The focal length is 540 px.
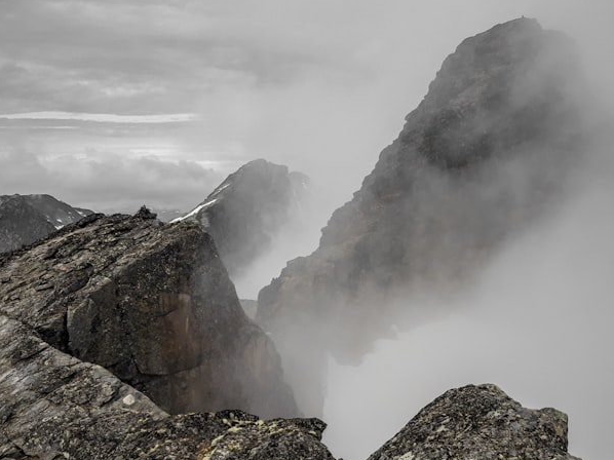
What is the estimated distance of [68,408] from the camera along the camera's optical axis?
68.4 feet

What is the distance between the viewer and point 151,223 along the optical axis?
36.5 metres

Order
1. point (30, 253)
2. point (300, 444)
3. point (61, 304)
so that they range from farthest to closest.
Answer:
point (30, 253)
point (61, 304)
point (300, 444)

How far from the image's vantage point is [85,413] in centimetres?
2045

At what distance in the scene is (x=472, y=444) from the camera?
607 inches

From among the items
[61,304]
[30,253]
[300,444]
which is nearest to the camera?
[300,444]

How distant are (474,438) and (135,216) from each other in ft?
94.4

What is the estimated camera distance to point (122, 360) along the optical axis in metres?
29.3

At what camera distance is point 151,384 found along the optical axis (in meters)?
31.1

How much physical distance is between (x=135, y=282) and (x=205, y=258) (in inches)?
219

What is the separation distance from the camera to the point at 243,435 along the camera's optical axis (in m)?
18.3

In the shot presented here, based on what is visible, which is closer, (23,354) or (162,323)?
(23,354)

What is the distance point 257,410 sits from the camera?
1683 inches

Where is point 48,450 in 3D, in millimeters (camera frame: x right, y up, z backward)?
(-9156, -7874, -18971)

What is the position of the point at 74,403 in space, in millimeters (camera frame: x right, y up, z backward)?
(-9144, -6879, -21159)

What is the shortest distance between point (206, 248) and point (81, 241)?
7.58 m

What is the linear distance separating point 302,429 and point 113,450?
653 cm

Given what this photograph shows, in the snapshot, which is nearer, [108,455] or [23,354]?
[108,455]

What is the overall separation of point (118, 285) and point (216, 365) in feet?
31.8

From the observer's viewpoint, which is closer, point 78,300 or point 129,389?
point 129,389

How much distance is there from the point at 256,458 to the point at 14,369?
1301cm

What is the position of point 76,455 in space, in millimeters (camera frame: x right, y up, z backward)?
(-7993, -7877, -18495)

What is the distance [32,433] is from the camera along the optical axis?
19.8m
